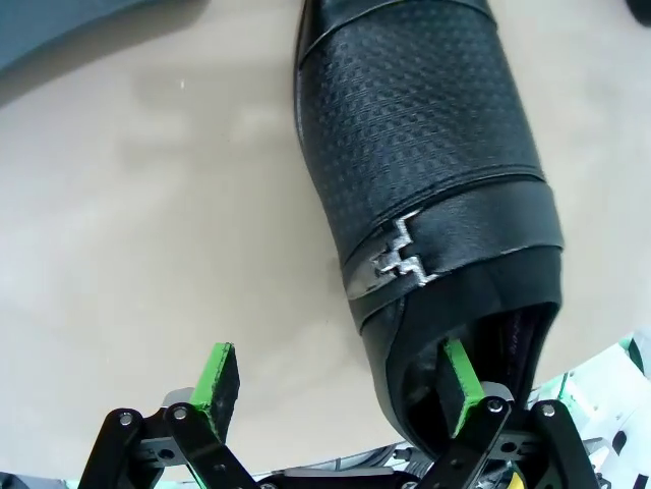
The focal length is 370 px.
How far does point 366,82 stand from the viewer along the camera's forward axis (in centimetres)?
12.3

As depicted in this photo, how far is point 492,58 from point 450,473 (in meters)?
0.136

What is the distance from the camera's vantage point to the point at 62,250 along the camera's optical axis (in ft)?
0.545

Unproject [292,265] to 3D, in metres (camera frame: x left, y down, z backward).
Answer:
(0.017, 0.009, -0.191)

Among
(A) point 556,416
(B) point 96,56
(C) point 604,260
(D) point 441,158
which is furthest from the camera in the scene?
(C) point 604,260

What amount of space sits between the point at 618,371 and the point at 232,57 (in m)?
0.636

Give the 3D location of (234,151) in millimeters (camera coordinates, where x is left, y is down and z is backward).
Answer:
(42, -45, -165)

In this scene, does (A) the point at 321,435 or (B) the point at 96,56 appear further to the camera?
(A) the point at 321,435

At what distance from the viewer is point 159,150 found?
15.8 centimetres

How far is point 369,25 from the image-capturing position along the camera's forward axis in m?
0.120

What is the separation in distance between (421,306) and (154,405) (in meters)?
0.199

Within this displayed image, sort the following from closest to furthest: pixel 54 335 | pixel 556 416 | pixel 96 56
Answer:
pixel 556 416, pixel 96 56, pixel 54 335

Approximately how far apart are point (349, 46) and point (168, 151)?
0.312 feet

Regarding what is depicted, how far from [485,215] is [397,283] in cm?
3.5

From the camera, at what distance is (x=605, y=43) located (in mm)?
167

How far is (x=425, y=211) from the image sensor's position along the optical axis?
0.110 metres

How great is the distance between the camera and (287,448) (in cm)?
24.6

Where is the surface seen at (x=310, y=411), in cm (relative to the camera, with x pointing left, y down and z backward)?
(1.0, 11.1, -23.3)

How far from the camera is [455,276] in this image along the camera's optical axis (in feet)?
0.340

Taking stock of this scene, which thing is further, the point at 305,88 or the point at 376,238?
the point at 305,88

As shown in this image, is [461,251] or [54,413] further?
[54,413]

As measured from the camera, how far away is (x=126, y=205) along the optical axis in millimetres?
165

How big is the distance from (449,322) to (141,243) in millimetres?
150
